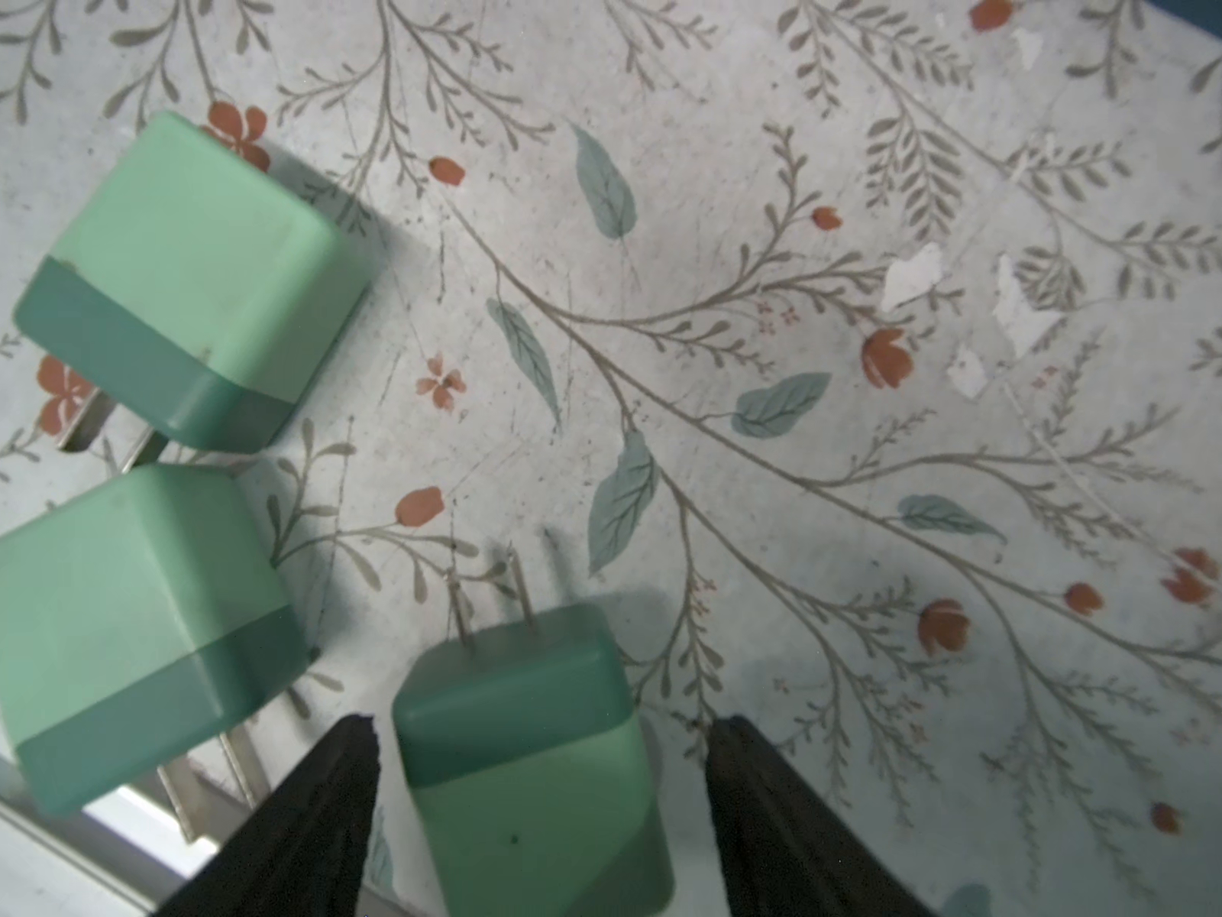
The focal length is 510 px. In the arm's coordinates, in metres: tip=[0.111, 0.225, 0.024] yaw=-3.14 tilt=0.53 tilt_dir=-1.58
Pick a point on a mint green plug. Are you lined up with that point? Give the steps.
Mint green plug: at (528, 763)
Spot straight below the gripper: (557, 746)
Error right in the picture ≈ -0.005 m
Error up in the picture ≈ 0.002 m
Picture right, in the arm's axes = (cos(yaw), sin(yaw)) = (cos(-3.14), sin(-3.14)) = (-1.000, -0.002)
Picture up, in the arm's axes = (-sin(yaw), cos(yaw)) = (0.002, -1.000)
Move = error right × picture right + error up × picture up = -0.005 × (-1.000, -0.002) + 0.002 × (0.002, -1.000) = (0.005, -0.002) m
Goal = tip + move = (0.111, 0.225) + (0.005, -0.002) = (0.116, 0.223) m
Length of the move = √(0.005² + (-0.002)²) = 0.005 m
Lined up (within 0.02 m)? 0.005 < 0.02, so yes
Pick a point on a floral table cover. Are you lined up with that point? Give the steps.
Floral table cover: at (868, 477)
Spot straight below the gripper: (557, 746)
Error right in the picture ≈ 0.070 m
Error up in the picture ≈ 0.047 m
Picture right, in the arm's axes = (cos(yaw), sin(yaw)) = (cos(-3.14), sin(-3.14)) = (-1.000, -0.002)
Picture up, in the arm's axes = (-sin(yaw), cos(yaw)) = (0.002, -1.000)
Move = error right × picture right + error up × picture up = 0.070 × (-1.000, -0.002) + 0.047 × (0.002, -1.000) = (-0.070, -0.047) m
Goal = tip + move = (0.111, 0.225) + (-0.070, -0.047) = (0.041, 0.178) m
Length of the move = √((-0.070)² + (-0.047)²) = 0.084 m
Lined up (within 0.02 m)? 0.084 ≥ 0.02, so no
